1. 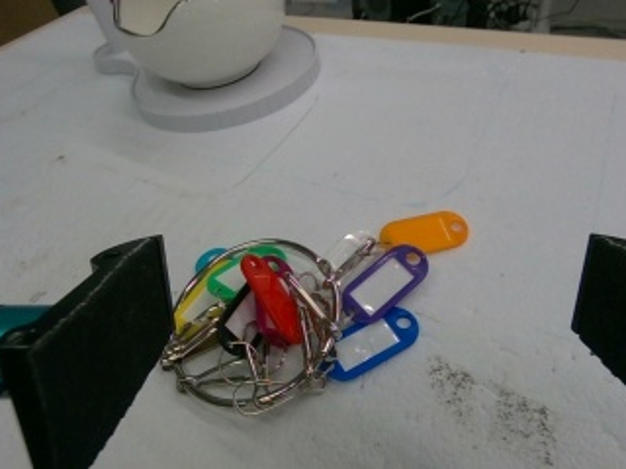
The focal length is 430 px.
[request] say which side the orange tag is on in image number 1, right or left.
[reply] right
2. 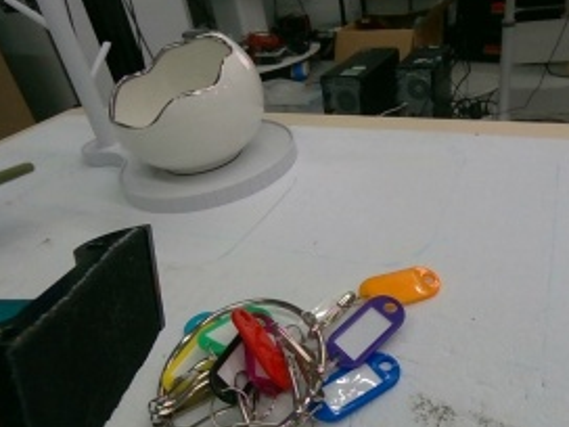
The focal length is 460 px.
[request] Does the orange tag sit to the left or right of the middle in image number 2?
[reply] right
